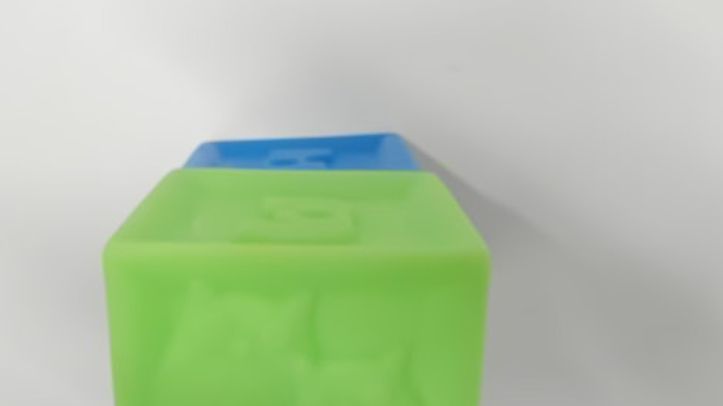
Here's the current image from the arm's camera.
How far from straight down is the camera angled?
14 degrees
